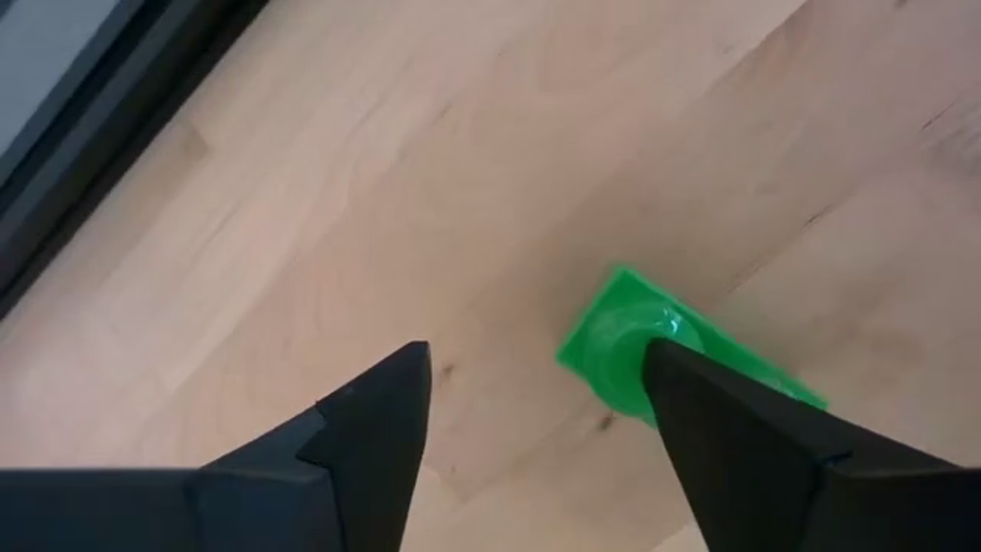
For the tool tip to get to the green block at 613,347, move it 0.7 inches right, 0.1 inches up and 0.3 inches forward.
